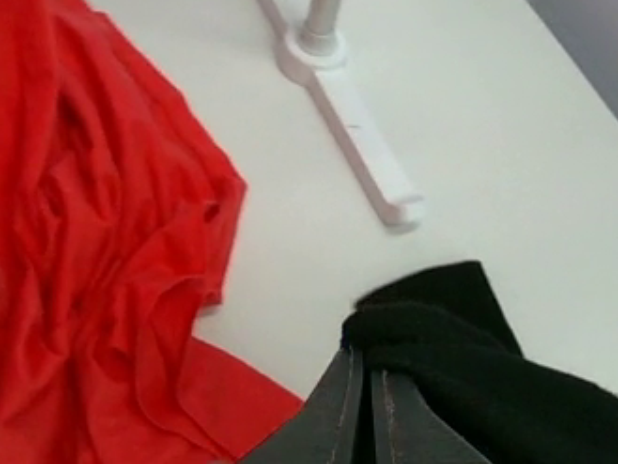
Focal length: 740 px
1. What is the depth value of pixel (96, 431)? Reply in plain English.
It's 40.7 cm away.
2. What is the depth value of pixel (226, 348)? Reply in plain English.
It's 50.2 cm away.
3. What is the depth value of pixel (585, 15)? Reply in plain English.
It's 79.9 cm away.
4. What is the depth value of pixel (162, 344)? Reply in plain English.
It's 44.7 cm away.
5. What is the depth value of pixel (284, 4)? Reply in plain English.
It's 67.7 cm away.
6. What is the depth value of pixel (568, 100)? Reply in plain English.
It's 72.1 cm away.
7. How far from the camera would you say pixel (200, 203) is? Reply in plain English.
I'd estimate 51.8 cm.
